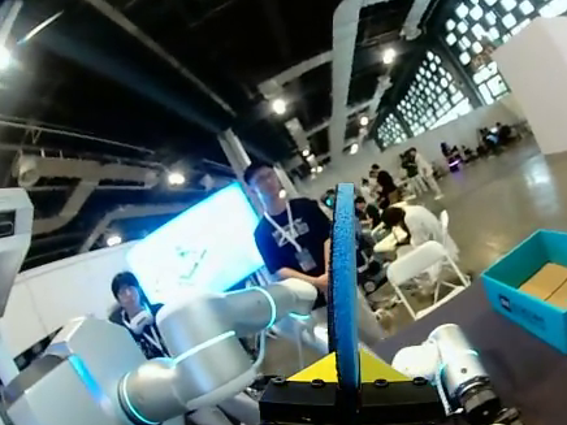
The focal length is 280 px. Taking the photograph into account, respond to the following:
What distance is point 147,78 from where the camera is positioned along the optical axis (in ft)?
12.179

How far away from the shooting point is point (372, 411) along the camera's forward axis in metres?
0.063

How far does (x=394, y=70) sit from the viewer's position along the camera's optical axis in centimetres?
650.5

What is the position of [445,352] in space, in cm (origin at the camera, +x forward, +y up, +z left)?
(45.5, -30.1, -33.9)

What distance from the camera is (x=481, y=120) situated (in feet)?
18.546

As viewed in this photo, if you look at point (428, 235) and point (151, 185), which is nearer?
point (428, 235)

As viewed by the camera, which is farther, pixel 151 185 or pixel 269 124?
pixel 269 124

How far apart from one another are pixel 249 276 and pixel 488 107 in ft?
24.071

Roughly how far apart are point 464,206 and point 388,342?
15.010 ft

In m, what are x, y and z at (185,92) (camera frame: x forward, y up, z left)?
(4.503, 2.203, 1.903)

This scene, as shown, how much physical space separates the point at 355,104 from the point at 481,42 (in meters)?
3.885

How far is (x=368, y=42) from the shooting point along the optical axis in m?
5.256

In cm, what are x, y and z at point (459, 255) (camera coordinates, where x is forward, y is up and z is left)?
(279.4, -48.3, -212.1)

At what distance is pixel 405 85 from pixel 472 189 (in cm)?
380.9

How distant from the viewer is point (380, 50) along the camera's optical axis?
5.635 metres

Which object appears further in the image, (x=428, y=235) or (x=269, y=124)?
(x=269, y=124)

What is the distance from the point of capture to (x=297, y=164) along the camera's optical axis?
7277 mm

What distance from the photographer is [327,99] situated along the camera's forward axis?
6674 millimetres

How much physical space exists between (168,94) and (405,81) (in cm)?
616.1

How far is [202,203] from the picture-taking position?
6.527ft

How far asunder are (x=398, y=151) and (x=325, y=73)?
2833 mm

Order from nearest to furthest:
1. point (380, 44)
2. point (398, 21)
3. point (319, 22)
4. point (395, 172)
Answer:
1. point (319, 22)
2. point (398, 21)
3. point (380, 44)
4. point (395, 172)

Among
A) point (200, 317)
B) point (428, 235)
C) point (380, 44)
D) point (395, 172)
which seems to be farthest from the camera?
point (395, 172)
